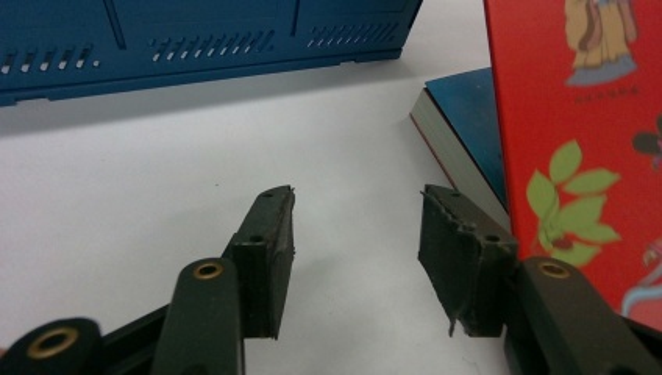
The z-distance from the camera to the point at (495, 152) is 158 millimeters.
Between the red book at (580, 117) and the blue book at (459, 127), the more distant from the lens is the blue book.
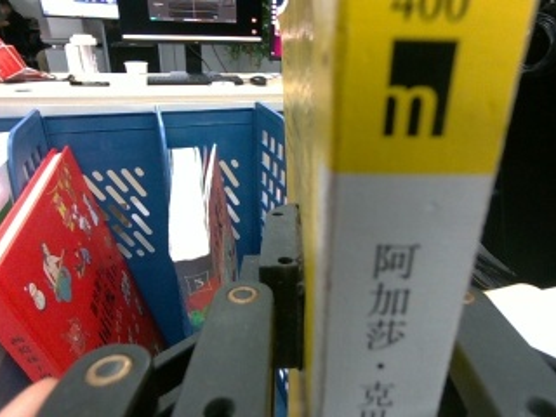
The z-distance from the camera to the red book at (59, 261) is 207 millimeters.
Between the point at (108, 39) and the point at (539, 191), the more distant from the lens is the point at (108, 39).
